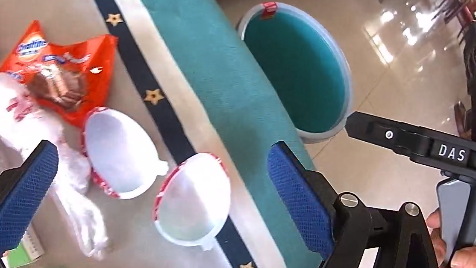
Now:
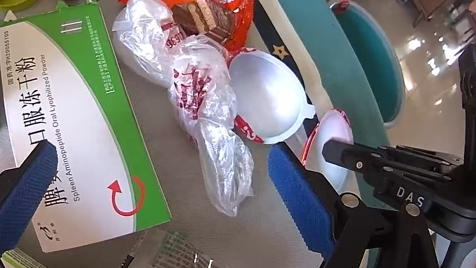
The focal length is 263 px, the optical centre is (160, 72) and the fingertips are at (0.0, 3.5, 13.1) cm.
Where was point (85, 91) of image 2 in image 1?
out of view
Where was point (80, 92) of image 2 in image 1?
out of view
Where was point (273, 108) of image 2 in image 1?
[127, 164]
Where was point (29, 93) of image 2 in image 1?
out of view
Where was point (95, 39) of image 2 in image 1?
out of view
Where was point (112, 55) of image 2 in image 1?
out of view
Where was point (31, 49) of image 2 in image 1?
out of view
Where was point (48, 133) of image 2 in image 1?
out of view
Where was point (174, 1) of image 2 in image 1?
[33, 70]
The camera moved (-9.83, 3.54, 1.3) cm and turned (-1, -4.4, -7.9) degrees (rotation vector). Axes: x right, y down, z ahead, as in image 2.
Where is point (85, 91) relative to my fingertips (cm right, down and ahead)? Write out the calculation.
Same point in image 1: out of view, so can't triangulate
Depth by eye: about 14.4 cm
Right of the camera = (x - centre x) * depth / focal length = (85 - 160) * 14.4 / 263 = -4.1 cm
Down from the camera = (y - centre y) * depth / focal length = (91 - 72) * 14.4 / 263 = 1.0 cm
From the fingertips = (right, down, depth) - fingertips = (-4.1, 1.0, 14.4) - (0.0, 3.5, 13.1) = (-4.1, -2.5, 1.3) cm
If I closed now, would that point be between the fingertips? no
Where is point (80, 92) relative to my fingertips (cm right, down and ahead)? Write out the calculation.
Same point in image 1: out of view, so can't triangulate
Depth by eye: about 14.3 cm
Right of the camera: about -4.5 cm
Down from the camera: about 1.1 cm
From the fingertips = (right, down, depth) - fingertips = (-4.5, 1.1, 14.3) - (0.0, 3.5, 13.1) = (-4.5, -2.4, 1.2) cm
If I closed now, would that point be between the fingertips? no
